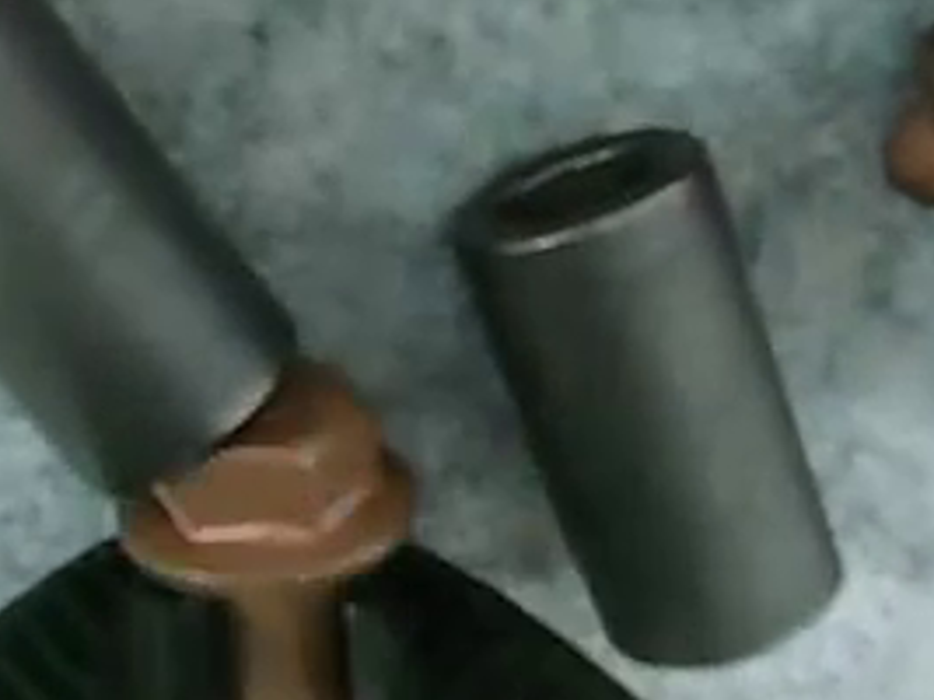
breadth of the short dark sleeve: 18 millimeters
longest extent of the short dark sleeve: 37 millimeters
